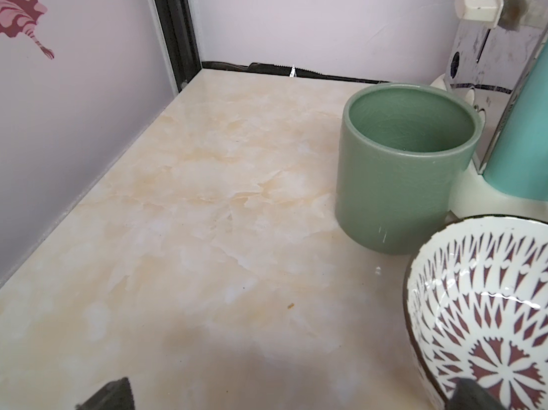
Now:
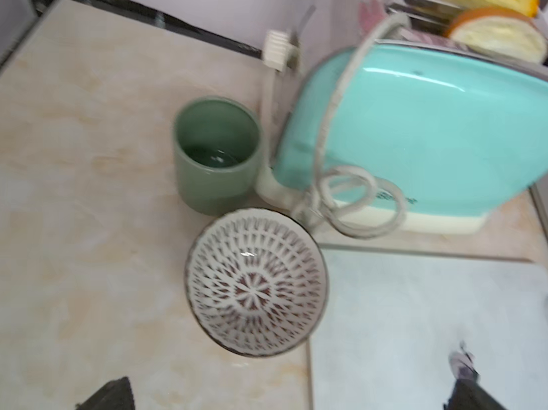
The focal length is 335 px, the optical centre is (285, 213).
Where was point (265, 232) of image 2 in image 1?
[506, 263]
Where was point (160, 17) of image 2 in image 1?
[293, 72]
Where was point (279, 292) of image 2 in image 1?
out of view
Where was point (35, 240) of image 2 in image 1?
[166, 290]
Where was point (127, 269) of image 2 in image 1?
[282, 331]
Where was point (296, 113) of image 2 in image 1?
out of view
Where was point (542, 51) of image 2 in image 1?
out of view
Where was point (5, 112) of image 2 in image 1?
[146, 159]
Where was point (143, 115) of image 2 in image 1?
[285, 150]
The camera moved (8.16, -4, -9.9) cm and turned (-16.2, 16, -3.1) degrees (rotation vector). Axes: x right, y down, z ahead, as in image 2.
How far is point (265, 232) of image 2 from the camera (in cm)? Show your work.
Match in image 1: (506, 263)
Lens distortion: small
With the camera's turn undone = (506, 263) rotated by (16.2, -16, 3.1) degrees = (389, 175)
Disparity in x = 389 − 265 = 124 px
Pixels from centre = 389 − 285 = 104 px
Depth = (focal length × move right − pixels from centre × move ahead) / disparity = (335 × 8.16 − 104 × (-9.9)) / 124 = (2733.6 − (-1029.6)) / 124 = 3763.2 / 124 = 30.3 cm
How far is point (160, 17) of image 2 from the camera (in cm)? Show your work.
Match in image 1: (293, 72)
Lens distortion: small, but non-square pixels can throw off triangulation
Depth by eye ≈ 47.0 cm
